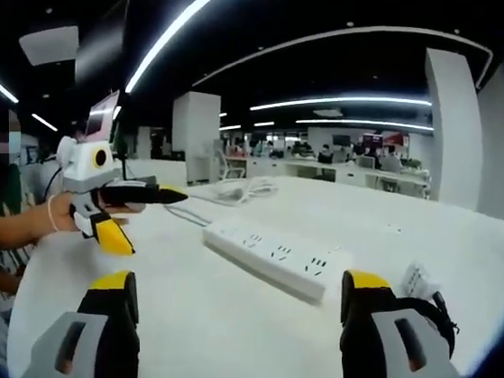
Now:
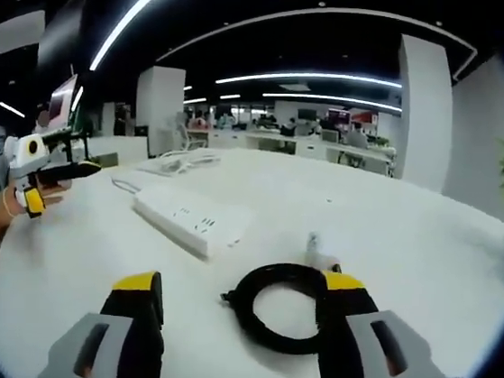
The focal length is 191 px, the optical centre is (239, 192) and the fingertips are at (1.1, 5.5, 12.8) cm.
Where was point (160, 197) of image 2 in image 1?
[237, 231]
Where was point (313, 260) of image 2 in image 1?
[420, 292]
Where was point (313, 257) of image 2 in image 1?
[420, 289]
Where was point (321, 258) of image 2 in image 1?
[428, 289]
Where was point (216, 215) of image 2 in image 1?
[323, 254]
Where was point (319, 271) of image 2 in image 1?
[426, 301]
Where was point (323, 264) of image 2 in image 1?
[428, 294]
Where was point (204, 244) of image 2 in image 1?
[319, 289]
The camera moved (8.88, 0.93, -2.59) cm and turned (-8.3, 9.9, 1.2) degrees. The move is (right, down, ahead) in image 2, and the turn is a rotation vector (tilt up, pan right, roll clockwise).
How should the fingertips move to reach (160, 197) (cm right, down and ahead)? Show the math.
In image 1: (237, 231)
Lens distortion: too large to triangulate
Depth by eye ≈ 29.4 cm
Right of the camera ≈ -13.0 cm
Down from the camera ≈ 0.8 cm
Offset = (right, down, depth) − fingertips = (-13.0, 0.8, 29.4) − (1.1, 5.5, 12.8) = (-14.1, -4.7, 16.6) cm
Would closing now pinch that exact spot? no
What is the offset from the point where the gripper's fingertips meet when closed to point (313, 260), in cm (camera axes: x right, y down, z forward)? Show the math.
In image 1: (420, 292)
Lens distortion: too large to triangulate
Depth by eye ≈ 17.2 cm
Right of the camera ≈ 7.4 cm
Down from the camera ≈ 6.8 cm
Offset = (right, down, depth) − fingertips = (7.4, 6.8, 17.2) − (1.1, 5.5, 12.8) = (6.3, 1.3, 4.4) cm
Would closing now pinch that exact spot? no
